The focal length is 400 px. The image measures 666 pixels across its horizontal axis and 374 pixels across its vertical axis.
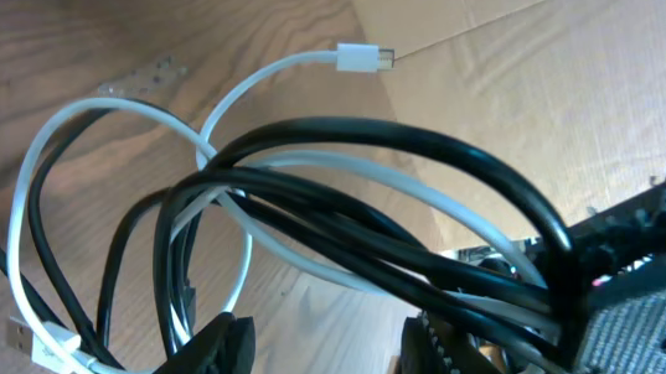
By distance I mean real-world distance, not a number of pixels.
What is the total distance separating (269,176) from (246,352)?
44 mm

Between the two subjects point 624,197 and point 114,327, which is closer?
point 114,327

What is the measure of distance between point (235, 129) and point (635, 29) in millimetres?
591

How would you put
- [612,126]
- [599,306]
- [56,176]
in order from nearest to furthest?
[599,306], [56,176], [612,126]

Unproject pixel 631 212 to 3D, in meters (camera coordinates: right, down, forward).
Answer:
(0.055, 0.005, 0.074)

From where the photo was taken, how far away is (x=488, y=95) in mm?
694

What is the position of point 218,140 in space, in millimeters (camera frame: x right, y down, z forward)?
(-93, -38, 329)

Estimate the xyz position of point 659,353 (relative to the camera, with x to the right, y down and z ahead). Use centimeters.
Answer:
(5.3, 2.7, 6.5)

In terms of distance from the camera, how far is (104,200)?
23.3 centimetres

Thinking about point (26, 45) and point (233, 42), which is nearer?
point (26, 45)

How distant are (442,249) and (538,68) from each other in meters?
0.38

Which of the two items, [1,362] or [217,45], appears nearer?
[1,362]

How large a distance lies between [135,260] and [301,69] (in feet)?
1.04

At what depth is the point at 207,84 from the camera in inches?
13.11

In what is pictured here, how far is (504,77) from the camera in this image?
2.200 ft

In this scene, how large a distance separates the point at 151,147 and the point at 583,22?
24.77 inches

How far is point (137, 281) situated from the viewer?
239 mm

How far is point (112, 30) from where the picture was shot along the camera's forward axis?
26.4cm

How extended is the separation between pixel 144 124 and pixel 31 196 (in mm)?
92

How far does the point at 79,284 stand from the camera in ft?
0.69

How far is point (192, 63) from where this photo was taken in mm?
323

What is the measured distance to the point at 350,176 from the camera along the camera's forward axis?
52.6 cm

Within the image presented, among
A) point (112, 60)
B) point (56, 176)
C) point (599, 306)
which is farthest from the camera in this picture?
point (112, 60)
